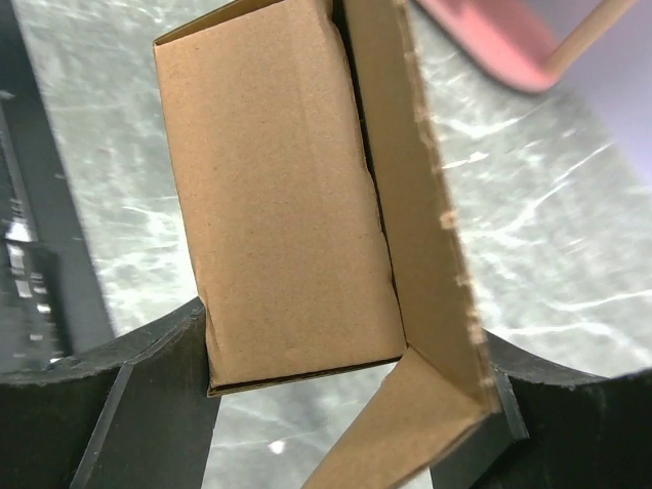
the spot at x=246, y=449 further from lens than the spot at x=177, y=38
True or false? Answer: True
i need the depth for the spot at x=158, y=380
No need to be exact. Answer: 0.09 meters
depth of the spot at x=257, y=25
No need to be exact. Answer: 0.11 meters
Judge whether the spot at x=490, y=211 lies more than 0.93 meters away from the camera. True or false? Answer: False
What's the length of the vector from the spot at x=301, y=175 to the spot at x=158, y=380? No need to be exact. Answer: 0.06 meters
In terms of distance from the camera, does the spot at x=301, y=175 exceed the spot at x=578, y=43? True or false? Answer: False
